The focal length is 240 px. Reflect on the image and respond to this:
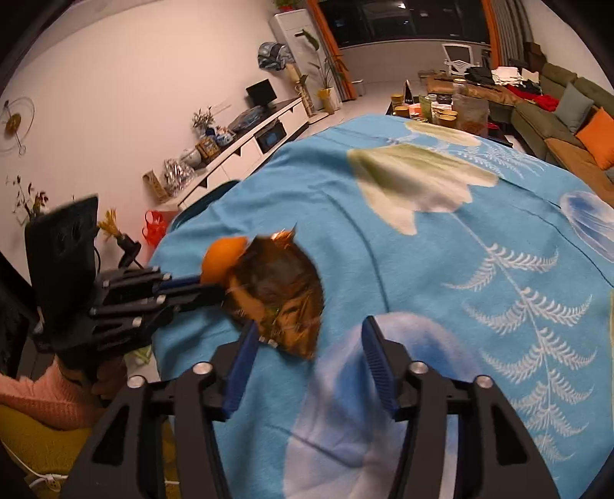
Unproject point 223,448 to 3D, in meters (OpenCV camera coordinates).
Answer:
(-0.053, 0.111, 0.105)

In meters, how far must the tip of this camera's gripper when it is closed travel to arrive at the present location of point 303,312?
0.012

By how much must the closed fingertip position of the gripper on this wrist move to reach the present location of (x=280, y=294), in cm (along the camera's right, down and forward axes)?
(-1.9, -1.9, 1.6)

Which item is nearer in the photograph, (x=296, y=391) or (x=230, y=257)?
(x=296, y=391)

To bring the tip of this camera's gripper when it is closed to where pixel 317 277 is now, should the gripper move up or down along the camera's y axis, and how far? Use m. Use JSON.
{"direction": "up", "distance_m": 0.030}

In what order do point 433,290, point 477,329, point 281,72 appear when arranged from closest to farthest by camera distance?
point 477,329 < point 433,290 < point 281,72

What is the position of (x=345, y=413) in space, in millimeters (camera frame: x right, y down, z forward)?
(19, 77, 105)

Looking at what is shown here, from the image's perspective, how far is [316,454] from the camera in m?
0.095

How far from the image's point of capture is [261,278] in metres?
0.152

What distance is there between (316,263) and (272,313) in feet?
0.167

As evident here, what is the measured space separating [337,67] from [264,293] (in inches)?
141.94

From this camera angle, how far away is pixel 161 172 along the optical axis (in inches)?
59.76

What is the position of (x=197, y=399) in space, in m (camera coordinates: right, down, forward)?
(-0.035, 0.042, 0.060)

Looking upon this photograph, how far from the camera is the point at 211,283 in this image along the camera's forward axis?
0.543 feet

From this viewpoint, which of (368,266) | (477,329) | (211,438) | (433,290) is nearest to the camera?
(211,438)

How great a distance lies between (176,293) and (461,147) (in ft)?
1.082

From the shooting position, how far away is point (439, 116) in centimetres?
68.1

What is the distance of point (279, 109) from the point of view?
212.3 cm

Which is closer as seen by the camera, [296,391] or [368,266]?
[296,391]

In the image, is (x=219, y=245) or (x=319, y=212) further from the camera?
(x=319, y=212)

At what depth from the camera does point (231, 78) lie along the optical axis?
1824 millimetres

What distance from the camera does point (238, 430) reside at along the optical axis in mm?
112

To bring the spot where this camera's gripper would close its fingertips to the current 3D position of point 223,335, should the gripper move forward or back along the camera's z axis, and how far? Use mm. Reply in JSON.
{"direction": "forward", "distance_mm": 32}

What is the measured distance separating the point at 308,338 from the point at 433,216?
0.132 metres

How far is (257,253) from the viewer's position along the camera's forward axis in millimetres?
148

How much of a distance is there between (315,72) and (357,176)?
3.330 meters

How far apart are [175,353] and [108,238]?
1693 millimetres
